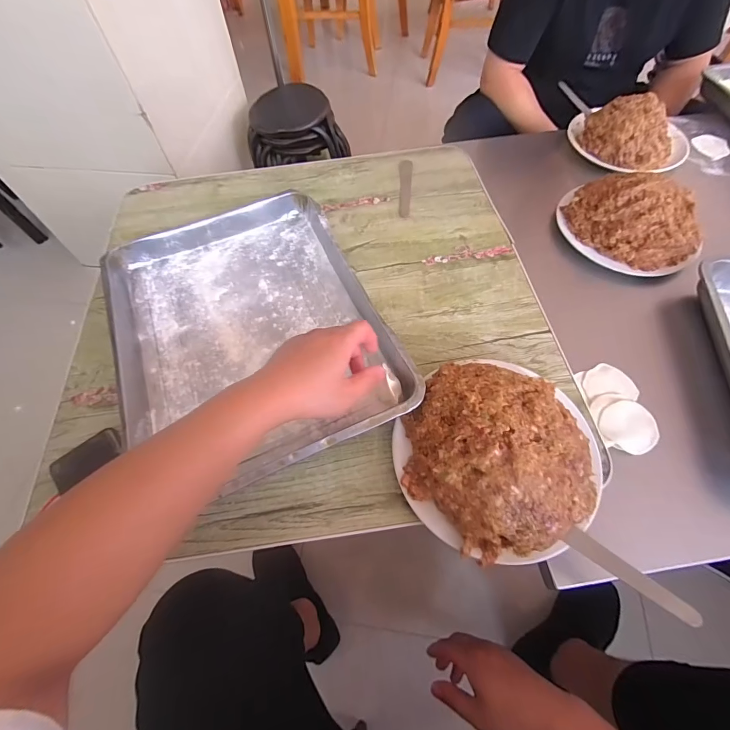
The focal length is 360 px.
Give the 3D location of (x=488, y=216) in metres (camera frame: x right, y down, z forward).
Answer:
(0.210, -0.253, 0.608)

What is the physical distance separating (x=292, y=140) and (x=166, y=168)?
437 mm

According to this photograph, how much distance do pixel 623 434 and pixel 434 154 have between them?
0.595 metres

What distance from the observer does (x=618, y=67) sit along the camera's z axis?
0.895 meters

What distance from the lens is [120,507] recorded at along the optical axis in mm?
230

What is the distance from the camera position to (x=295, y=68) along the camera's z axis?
2.024 metres

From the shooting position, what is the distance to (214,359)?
1.595 feet

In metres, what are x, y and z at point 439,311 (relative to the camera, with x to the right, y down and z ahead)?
(0.107, -0.077, 0.511)

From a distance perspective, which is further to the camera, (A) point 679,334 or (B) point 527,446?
(A) point 679,334

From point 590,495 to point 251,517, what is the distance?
0.357 metres

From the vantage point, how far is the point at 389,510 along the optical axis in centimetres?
39.0

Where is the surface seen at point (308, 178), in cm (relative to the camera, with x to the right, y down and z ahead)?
(-10.7, -35.2, 67.4)

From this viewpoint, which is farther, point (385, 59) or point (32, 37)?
point (385, 59)

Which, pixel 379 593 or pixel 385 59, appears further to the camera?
pixel 385 59

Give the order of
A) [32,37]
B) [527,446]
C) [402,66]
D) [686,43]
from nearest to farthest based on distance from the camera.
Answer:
[527,446] → [32,37] → [686,43] → [402,66]

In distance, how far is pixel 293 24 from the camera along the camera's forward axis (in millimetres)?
1866

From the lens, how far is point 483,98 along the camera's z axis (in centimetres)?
96.5

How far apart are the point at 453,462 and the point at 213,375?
324 mm

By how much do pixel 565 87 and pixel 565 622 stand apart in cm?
117.2

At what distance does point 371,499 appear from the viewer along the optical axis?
1.302 ft

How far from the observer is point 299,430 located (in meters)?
0.421

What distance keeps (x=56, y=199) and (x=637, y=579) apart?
1.599 meters

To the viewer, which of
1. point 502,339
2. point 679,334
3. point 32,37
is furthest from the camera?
point 32,37
